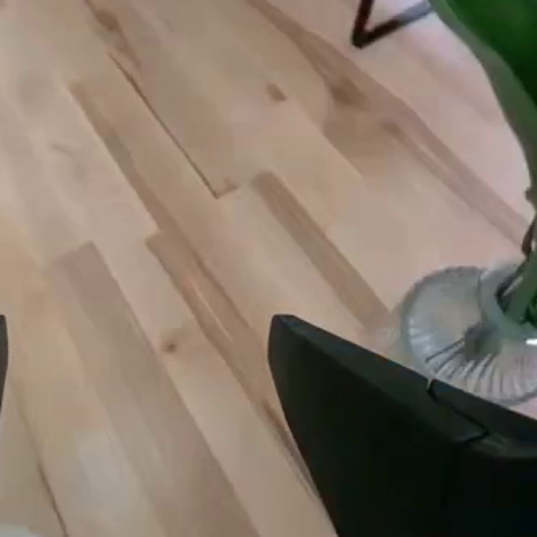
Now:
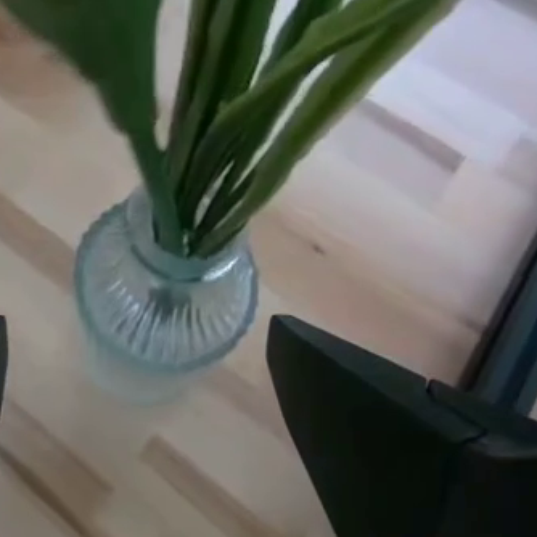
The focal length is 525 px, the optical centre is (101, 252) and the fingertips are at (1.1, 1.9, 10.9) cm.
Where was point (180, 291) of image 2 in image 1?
[495, 345]
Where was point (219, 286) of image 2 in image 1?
[530, 354]
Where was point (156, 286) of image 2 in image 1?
[473, 336]
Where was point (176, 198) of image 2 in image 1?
out of view
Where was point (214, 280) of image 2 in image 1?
[533, 345]
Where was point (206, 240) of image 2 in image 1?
out of view
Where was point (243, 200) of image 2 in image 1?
out of view
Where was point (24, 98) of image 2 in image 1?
[356, 156]
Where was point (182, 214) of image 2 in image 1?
out of view
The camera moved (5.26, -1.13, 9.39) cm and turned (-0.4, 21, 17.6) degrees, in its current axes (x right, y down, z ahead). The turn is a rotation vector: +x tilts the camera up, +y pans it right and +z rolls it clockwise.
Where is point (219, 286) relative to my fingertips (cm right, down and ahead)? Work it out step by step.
Same point in image 1: (530, 354)
Lens distortion: too large to triangulate
Estimated depth ≈ 13.5 cm
Right of the camera = (x − centre x) × depth ÷ focal length = (219 − 101) × 13.5 ÷ 525 = 3.0 cm
Down from the camera = (y − centre y) × depth ÷ focal length = (286 − 252) × 13.5 ÷ 525 = 0.9 cm
From the fingertips = (right, down, depth) − fingertips = (3.0, 0.9, 13.5) − (1.1, 1.9, 10.9) = (1.9, -1.0, 2.6) cm
Would the fingertips close on that exact spot? no
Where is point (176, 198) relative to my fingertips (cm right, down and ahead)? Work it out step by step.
Same point in image 1: out of view, so can't triangulate
Estimated depth ≈ 10.9 cm
Right of the camera = (x − centre x) × depth ÷ focal length = (176 − 101) × 10.9 ÷ 525 = 1.6 cm
Down from the camera = (y − centre y) × depth ÷ focal length = (198 − 252) × 10.9 ÷ 525 = -1.1 cm
From the fingertips = (right, down, depth) − fingertips = (1.6, -1.1, 10.9) − (1.1, 1.9, 10.9) = (0.5, -3.0, 0.0) cm
Would the fingertips close on that exact spot? no
